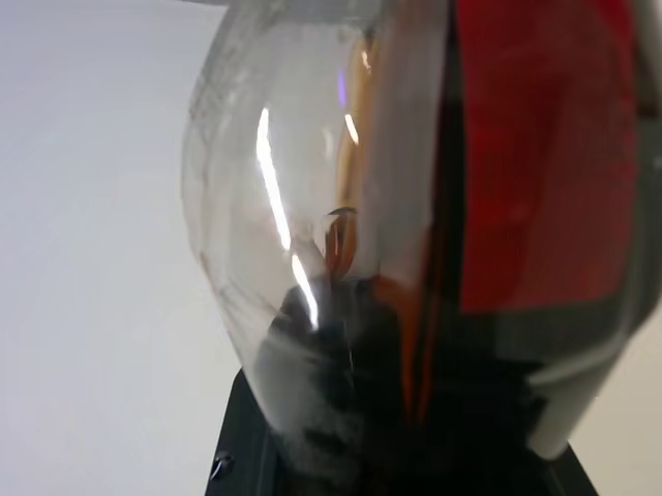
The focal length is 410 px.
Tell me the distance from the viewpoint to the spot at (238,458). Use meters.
0.065 meters
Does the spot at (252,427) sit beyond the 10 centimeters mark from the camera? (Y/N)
N
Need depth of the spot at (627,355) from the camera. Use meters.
0.229 meters
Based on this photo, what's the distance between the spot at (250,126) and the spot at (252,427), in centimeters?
19.8 centimeters
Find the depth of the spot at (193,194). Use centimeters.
23.4 centimeters
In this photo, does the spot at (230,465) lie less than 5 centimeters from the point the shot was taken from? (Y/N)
N
